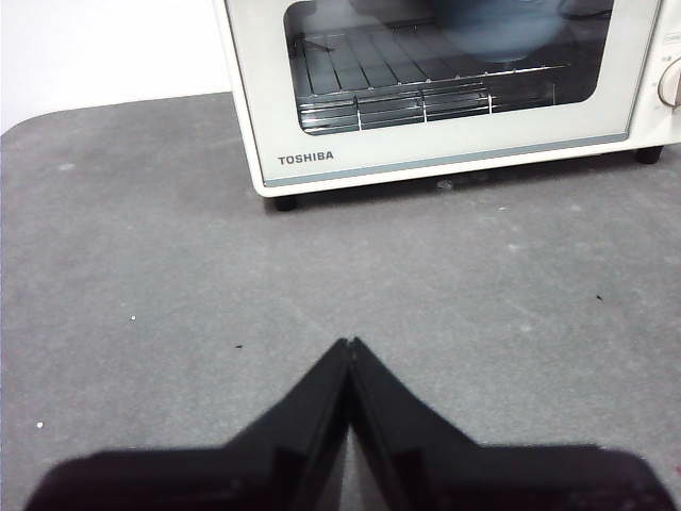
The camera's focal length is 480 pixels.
What's the camera depth reading for point x=23, y=479? Say it as you would aloud.
Answer: twenty-three centimetres
Which is nearer to us in this shot, point x=308, y=332 or point x=370, y=358?
Answer: point x=370, y=358
I need the depth offset of point x=80, y=283 relative to point x=261, y=330, please. Say it as you would aloud.
Answer: five centimetres
what is distance of point x=512, y=53 to the camera
Say it as you would aloud.
Answer: thirty-four centimetres
Range to point x=201, y=34? Say it as you would aloud.
Answer: sixty-six centimetres
How long would a straight line from point x=80, y=283 to point x=308, y=332 be? Say it as you would aloud.
Answer: eighteen centimetres
how far apart point x=370, y=358 and point x=23, y=479
Say it as you would aloud.
Answer: twenty-one centimetres
What's the straight distance from point x=512, y=53 over to point x=261, y=330? Say it as you would aloud.
Answer: twenty-six centimetres
